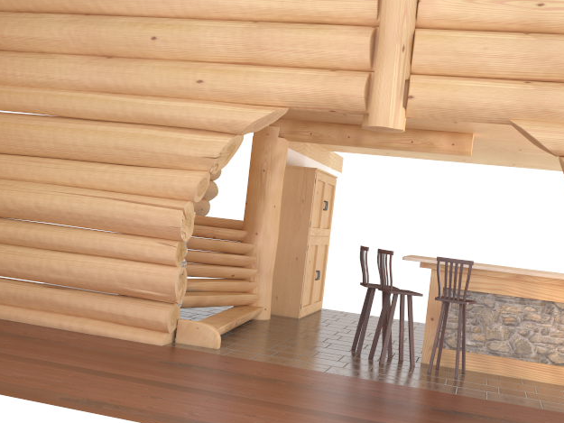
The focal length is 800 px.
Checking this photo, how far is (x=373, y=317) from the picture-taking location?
1419cm

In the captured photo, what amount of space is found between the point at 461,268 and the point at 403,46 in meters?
2.54

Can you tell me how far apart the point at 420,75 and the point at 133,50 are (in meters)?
3.25

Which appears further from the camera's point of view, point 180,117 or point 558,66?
point 180,117

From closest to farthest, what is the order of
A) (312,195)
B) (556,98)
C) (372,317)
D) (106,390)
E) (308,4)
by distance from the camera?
(106,390) → (556,98) → (308,4) → (312,195) → (372,317)

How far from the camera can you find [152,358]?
26.2 feet

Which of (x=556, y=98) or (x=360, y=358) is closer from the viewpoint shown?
(x=556, y=98)

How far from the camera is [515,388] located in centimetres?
883

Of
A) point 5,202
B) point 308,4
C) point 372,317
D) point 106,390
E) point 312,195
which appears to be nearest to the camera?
point 106,390

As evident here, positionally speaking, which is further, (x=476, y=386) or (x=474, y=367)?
(x=474, y=367)

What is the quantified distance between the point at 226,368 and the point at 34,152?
3.62 m

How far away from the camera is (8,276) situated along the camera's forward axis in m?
9.38

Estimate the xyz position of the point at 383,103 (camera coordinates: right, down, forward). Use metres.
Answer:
(1.04, -1.10, 8.22)

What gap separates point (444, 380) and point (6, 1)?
6.76 meters

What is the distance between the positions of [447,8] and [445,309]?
3.40 meters

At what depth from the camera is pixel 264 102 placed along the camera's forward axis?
28.6ft

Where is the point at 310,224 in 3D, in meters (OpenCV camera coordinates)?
(0.45, 0.20, 12.73)

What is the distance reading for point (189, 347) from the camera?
887 centimetres

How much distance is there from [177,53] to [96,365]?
12.0 feet

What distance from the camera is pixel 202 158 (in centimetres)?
888

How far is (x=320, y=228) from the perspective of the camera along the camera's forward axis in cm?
1352

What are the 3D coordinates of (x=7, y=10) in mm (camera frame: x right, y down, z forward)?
(-3346, -2456, 9627)

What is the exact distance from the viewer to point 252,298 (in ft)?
38.4
